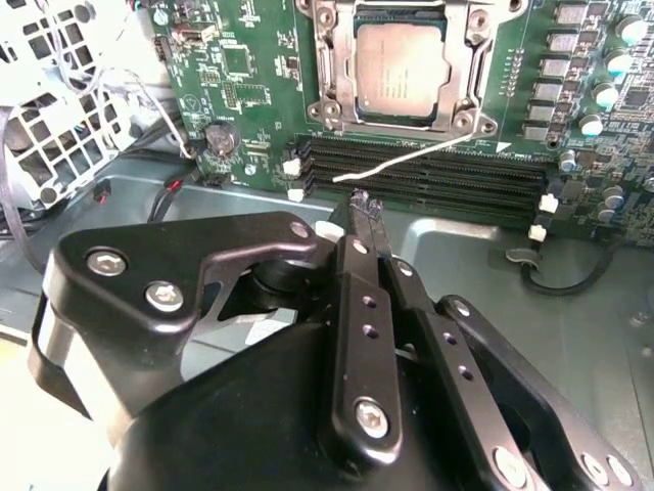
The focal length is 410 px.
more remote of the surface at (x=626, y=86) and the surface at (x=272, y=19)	The surface at (x=272, y=19).
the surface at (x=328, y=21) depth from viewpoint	19 cm.
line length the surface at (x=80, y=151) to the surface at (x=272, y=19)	16 cm.
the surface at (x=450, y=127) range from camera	21 cm.
